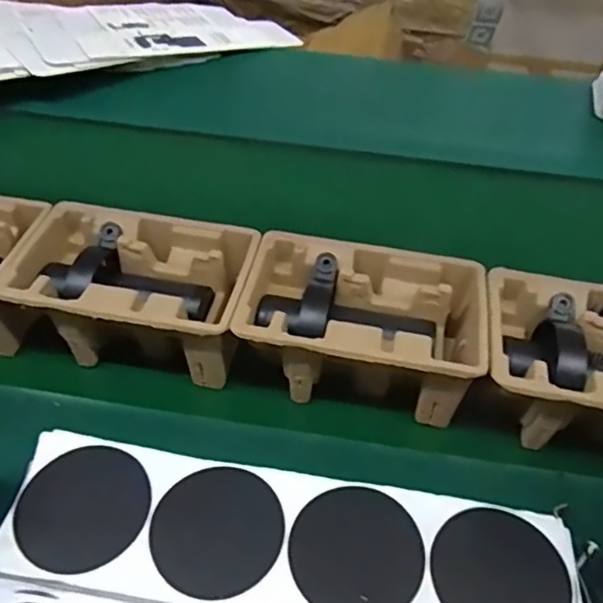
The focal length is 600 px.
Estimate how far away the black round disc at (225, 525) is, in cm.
43.7
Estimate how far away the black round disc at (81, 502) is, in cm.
44.4
